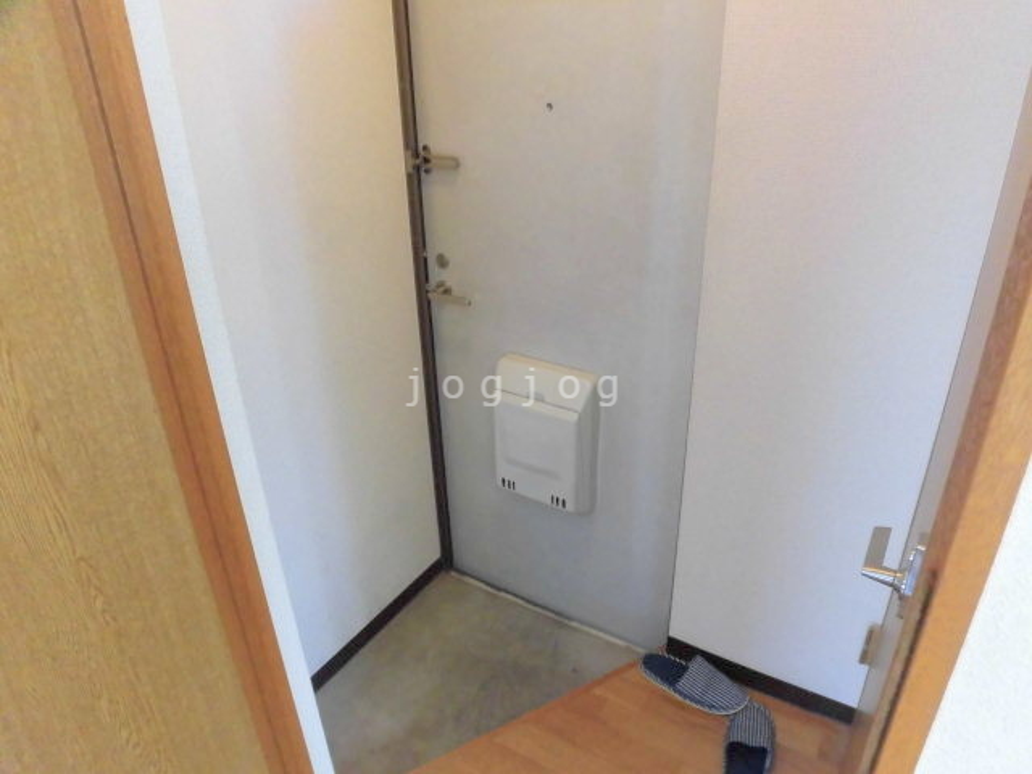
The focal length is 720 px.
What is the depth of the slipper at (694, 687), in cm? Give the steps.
Opposite edges: (645, 653), (741, 708)
Real size parallel to the image plane ≈ 26.8 cm
Size in pixels = √((741 - 645)² + (708 - 653)²) = 111 px
Distance = focal length × real size / size in pixels = 720 × 26.8 / 111 = 173.8 cm
